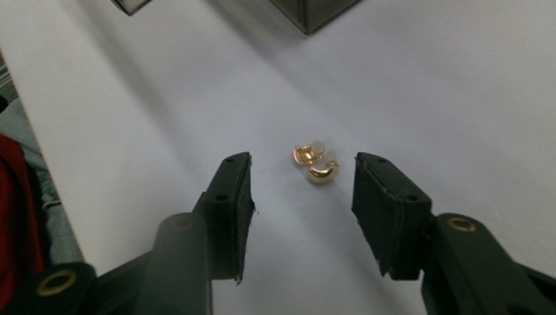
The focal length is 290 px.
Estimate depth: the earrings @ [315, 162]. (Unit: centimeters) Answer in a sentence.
From where the picture was taken, the earrings @ [315, 162] are about 13.9 cm away.
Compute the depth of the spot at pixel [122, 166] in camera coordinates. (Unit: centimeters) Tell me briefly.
The spot at pixel [122, 166] sits 15.6 cm from the camera.
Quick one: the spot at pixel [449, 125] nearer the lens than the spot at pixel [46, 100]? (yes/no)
yes
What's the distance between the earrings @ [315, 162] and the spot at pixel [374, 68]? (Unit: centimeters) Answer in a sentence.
From the earrings @ [315, 162] to the spot at pixel [374, 68] it is 6.1 cm.
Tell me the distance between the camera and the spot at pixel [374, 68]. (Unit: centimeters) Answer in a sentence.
Seen from the camera, the spot at pixel [374, 68] lies at a depth of 15.1 cm.
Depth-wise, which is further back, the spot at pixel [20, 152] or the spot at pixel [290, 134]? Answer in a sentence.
Depth comparison of the spot at pixel [20, 152] and the spot at pixel [290, 134]: the farther is the spot at pixel [20, 152].
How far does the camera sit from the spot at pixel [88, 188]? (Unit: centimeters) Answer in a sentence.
The distance between the lens and the spot at pixel [88, 188] is 15.5 cm.
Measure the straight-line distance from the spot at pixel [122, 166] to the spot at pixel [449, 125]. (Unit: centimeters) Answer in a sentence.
The spot at pixel [122, 166] and the spot at pixel [449, 125] are 17.0 cm apart.
